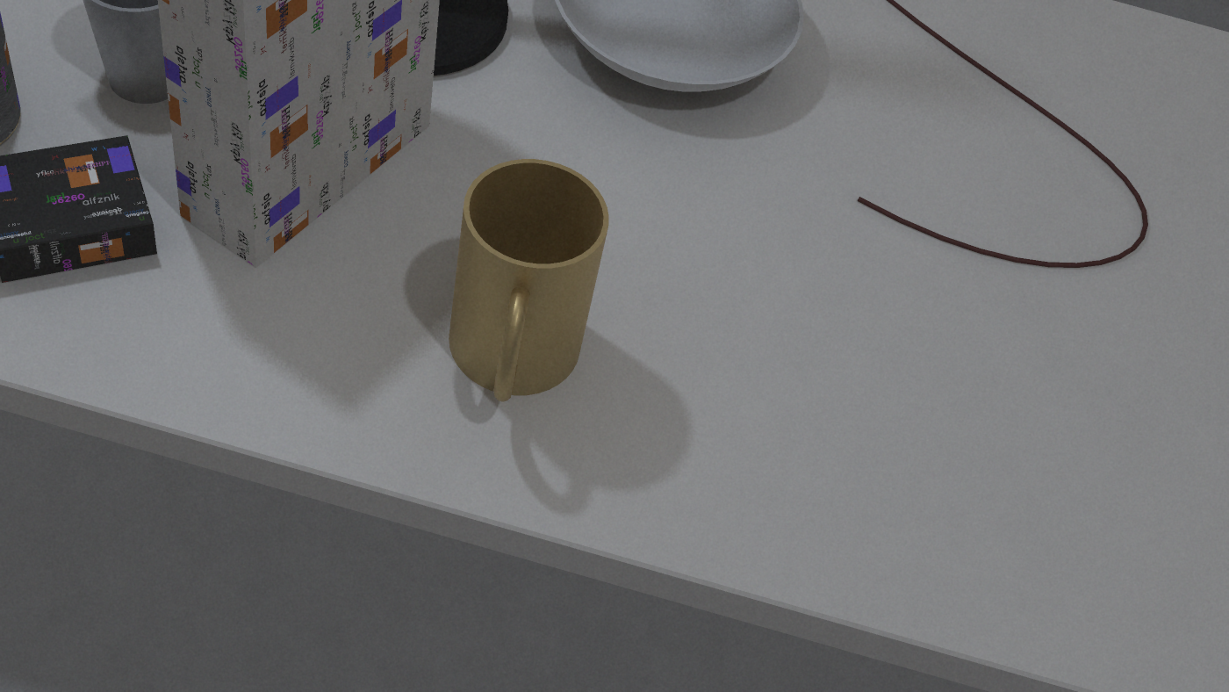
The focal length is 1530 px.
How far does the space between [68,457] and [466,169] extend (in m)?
0.915

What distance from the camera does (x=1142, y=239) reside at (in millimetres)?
1033

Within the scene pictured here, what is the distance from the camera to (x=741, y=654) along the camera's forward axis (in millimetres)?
1681

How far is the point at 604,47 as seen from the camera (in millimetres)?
1060

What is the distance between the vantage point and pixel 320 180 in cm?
91.4

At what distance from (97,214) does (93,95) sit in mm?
130

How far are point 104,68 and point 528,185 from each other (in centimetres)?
30.7

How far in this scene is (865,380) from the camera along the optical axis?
36.45 inches

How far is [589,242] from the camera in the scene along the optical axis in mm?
853

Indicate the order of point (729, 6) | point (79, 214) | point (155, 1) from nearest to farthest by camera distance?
point (79, 214) → point (155, 1) → point (729, 6)

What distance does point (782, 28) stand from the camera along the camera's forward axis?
1.070m

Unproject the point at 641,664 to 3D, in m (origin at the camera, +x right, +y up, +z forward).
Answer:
(0.029, -0.345, 1.655)

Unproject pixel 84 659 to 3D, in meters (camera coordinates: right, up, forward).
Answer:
(-0.542, -0.320, 1.563)

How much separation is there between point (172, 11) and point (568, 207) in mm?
233

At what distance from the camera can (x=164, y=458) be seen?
1.717 meters

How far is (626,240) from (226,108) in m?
0.268

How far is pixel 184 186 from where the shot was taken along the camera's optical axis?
0.895 meters

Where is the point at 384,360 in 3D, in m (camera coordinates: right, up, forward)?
(-0.132, -0.008, 0.880)

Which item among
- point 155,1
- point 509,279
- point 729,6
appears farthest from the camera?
point 729,6

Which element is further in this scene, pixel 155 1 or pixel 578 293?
pixel 155 1

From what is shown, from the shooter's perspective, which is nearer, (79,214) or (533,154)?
(79,214)

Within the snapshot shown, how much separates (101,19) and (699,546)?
472 mm
